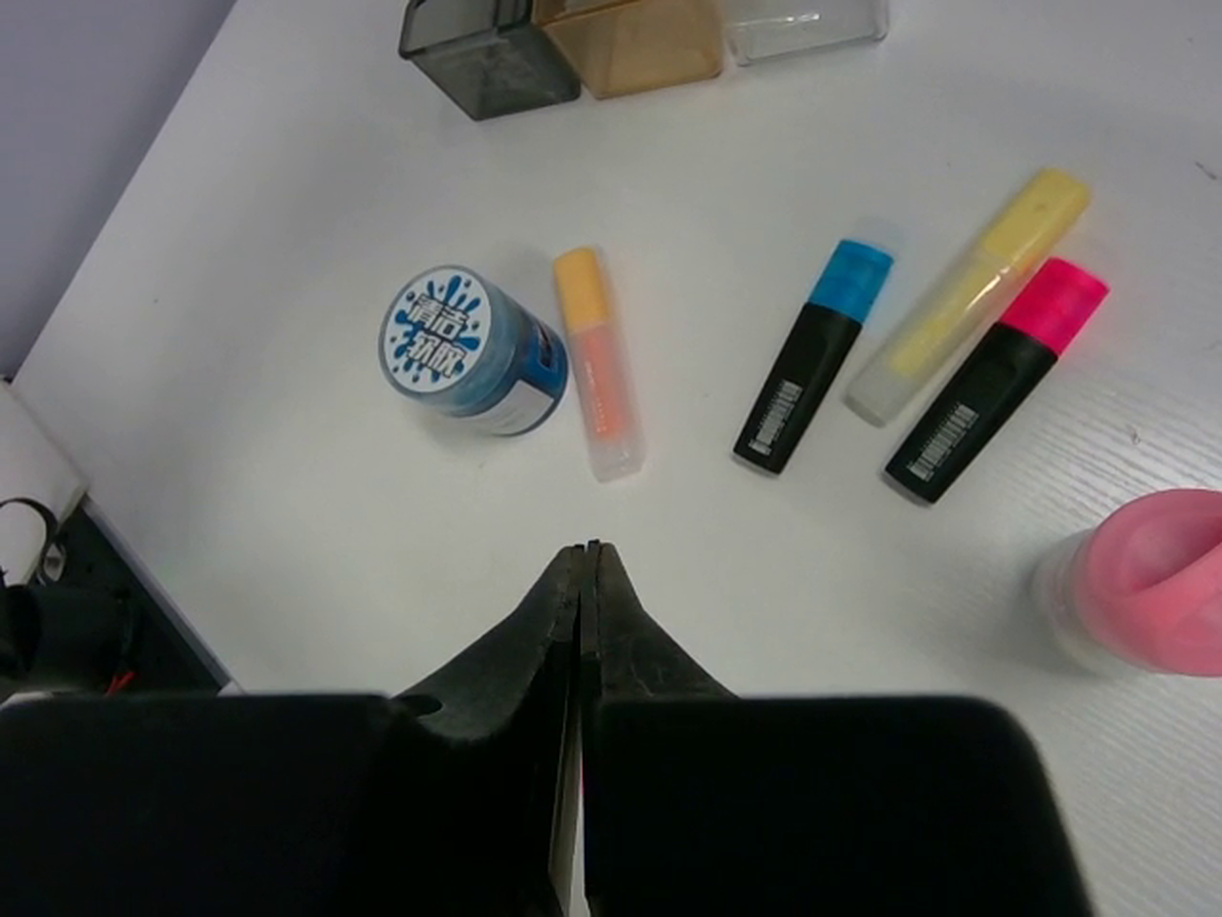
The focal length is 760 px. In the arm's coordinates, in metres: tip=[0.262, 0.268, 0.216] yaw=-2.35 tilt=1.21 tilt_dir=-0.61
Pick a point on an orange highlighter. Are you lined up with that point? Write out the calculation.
Orange highlighter: pixel (598, 363)
Spot straight below the gripper: (790, 630)
Offset right in the image: about -0.078 m
Offset up in the image: about 0.126 m
Image right, in the arm's axes = (cos(yaw), sin(yaw)) = (cos(-2.35), sin(-2.35)) = (-0.703, -0.711)
Image up, in the arm's axes = (-sin(yaw), cos(yaw)) = (0.711, -0.703)
Move = offset right * image right + offset up * image up = -0.078 * (-0.703, -0.711) + 0.126 * (0.711, -0.703) = (0.144, -0.033) m
Goal = tip + move = (0.262, 0.268) + (0.144, -0.033) = (0.406, 0.235) m
Length of the move = sqrt(0.144^2 + (-0.033)^2) = 0.148 m
Lined up (within 0.02 m)? 0.148 >= 0.02, so no
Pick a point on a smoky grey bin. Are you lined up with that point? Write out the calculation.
Smoky grey bin: pixel (489, 48)
Spot straight below the gripper: (790, 630)
Offset right in the image: about -0.116 m
Offset up in the image: about 0.288 m
Image right, in the arm's axes = (cos(yaw), sin(yaw)) = (cos(-2.35), sin(-2.35)) = (-0.703, -0.711)
Image up, in the arm's axes = (-sin(yaw), cos(yaw)) = (0.711, -0.703)
Move = offset right * image right + offset up * image up = -0.116 * (-0.703, -0.711) + 0.288 * (0.711, -0.703) = (0.286, -0.120) m
Goal = tip + move = (0.262, 0.268) + (0.286, -0.120) = (0.548, 0.148) m
Length of the move = sqrt(0.286^2 + (-0.120)^2) = 0.310 m
Lined up (within 0.02 m)? 0.310 >= 0.02, so no
